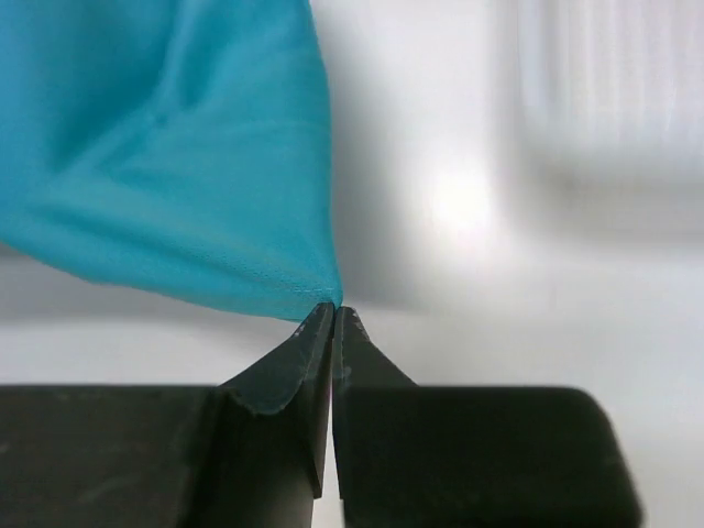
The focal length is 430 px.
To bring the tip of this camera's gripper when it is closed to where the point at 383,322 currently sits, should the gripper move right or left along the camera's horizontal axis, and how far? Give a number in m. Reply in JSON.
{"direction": "right", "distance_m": 0.028}

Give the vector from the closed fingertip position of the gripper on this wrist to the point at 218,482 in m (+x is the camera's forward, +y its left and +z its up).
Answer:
(-0.111, 0.006, -0.002)

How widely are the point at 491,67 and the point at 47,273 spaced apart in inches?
15.57

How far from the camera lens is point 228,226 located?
23.1 centimetres

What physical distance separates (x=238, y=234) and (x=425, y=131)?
15.9cm

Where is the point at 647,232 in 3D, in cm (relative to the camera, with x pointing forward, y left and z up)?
(27.0, -18.7, 2.4)

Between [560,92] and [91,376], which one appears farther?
[91,376]

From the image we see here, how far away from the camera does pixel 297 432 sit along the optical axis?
67 mm

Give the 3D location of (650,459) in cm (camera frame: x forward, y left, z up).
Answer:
(26.2, -18.3, -11.6)

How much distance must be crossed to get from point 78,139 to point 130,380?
0.19m

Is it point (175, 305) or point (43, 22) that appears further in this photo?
point (175, 305)

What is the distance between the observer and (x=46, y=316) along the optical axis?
0.37 meters

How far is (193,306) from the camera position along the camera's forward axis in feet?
1.10

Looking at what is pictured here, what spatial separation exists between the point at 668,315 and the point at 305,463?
276mm

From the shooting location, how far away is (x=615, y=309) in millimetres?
272

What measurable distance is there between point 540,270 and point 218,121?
220 millimetres

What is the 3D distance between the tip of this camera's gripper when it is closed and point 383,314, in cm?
15.9

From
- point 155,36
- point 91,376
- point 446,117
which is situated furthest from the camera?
point 91,376

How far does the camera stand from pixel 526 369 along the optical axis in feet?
0.93

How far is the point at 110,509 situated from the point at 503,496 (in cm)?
2.7

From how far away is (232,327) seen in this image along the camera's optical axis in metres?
0.32

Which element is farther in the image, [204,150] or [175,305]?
[175,305]

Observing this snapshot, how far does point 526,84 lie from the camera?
29.1 centimetres

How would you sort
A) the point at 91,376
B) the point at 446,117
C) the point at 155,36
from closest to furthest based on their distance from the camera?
the point at 155,36 < the point at 446,117 < the point at 91,376

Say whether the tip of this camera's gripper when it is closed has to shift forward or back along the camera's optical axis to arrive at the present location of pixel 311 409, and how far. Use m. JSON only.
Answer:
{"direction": "back", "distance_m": 0.058}

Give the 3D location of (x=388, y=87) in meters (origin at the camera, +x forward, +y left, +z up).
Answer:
(0.314, -0.027, 0.134)

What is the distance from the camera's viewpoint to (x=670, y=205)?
26.8 cm
